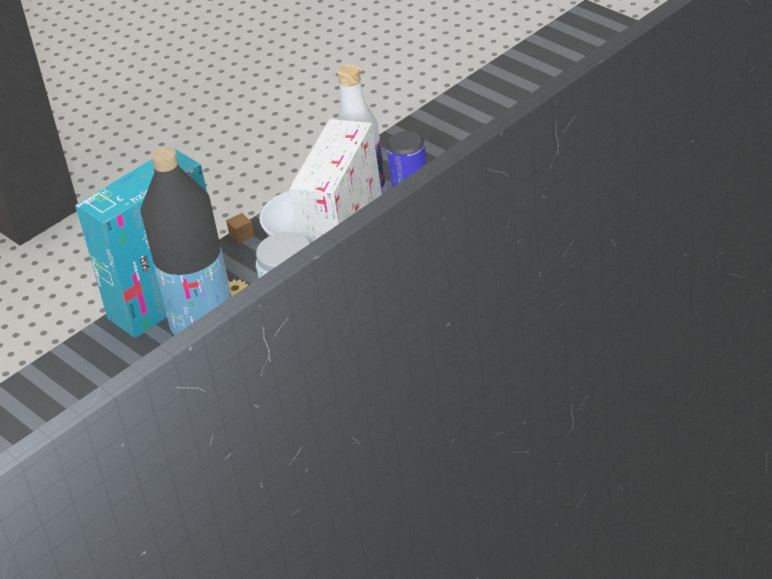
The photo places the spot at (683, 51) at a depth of 1.7m.
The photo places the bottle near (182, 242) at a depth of 2.1m.
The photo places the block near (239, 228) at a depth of 2.4m.
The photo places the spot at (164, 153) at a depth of 2.1m.
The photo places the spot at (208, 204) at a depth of 2.1m.
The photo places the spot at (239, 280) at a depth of 2.4m.
